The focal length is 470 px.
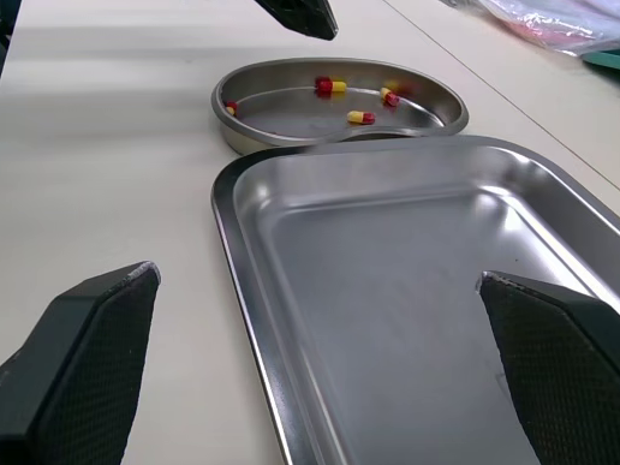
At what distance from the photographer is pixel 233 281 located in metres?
0.19

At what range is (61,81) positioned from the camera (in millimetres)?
344

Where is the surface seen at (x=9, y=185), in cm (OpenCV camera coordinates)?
(-16.6, -2.6, 25.0)

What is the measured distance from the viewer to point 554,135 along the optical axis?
0.38m

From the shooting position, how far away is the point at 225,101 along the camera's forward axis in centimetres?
31.6

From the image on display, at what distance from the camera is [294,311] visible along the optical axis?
207 mm

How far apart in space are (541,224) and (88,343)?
0.884 ft

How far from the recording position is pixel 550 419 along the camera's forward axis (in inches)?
3.02

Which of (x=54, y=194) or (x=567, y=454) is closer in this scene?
(x=567, y=454)

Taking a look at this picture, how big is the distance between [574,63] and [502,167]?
1.014 ft

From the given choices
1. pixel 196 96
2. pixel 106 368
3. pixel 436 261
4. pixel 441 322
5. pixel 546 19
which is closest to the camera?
pixel 106 368

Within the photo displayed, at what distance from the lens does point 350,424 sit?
0.562ft

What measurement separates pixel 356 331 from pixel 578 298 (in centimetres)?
13.2

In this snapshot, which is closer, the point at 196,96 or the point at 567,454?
the point at 567,454

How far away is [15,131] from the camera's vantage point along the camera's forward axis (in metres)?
0.29

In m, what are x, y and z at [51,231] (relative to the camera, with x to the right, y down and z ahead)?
(-0.130, -0.001, 0.228)

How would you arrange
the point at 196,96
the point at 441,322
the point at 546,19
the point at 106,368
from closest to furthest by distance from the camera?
the point at 106,368, the point at 441,322, the point at 196,96, the point at 546,19

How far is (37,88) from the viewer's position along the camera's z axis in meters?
0.33

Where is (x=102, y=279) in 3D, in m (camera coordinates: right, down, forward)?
(-0.037, 0.008, 0.082)

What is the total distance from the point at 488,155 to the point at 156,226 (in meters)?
0.20

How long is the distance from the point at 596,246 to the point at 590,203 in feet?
0.08

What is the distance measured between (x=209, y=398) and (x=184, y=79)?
0.27m

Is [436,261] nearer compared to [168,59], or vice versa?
[436,261]
